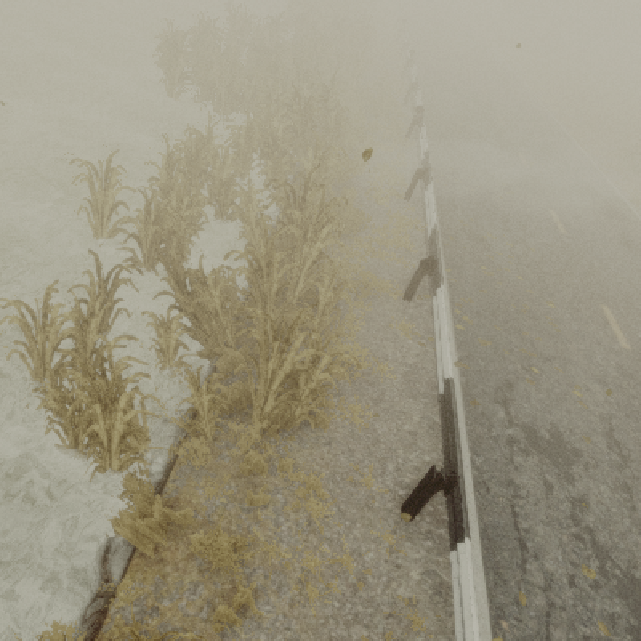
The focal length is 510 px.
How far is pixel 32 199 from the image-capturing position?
1051 centimetres

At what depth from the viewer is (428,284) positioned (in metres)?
11.2

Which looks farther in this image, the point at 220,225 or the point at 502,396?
the point at 220,225

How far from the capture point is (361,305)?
977 cm

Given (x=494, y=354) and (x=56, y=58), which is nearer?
(x=494, y=354)

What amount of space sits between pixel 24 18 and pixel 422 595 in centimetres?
2444

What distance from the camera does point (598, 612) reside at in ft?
19.5

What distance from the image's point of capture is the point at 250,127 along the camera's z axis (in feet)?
42.1

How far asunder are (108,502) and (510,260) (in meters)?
10.5

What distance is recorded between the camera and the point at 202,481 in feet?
19.4

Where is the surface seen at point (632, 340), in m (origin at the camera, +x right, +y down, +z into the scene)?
(6.13, 0.48, 11.28)

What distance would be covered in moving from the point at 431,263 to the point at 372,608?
18.3 feet

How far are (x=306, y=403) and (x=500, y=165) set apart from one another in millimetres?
14655

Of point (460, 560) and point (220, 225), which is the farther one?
point (220, 225)

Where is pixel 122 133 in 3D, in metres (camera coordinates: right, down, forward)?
(-5.67, -5.24, 14.35)

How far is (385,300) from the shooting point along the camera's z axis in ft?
33.7

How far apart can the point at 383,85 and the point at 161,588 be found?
867 inches

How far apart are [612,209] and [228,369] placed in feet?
51.5

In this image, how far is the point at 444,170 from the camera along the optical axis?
16.9 metres

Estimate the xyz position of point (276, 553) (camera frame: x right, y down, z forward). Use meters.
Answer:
(-0.50, 2.58, 5.43)

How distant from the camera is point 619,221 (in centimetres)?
1743

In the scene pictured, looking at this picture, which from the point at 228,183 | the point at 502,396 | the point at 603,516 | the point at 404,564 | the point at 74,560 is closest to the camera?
the point at 74,560

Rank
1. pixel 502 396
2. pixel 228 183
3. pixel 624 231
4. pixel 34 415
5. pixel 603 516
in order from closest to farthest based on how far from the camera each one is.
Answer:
pixel 34 415, pixel 603 516, pixel 502 396, pixel 228 183, pixel 624 231
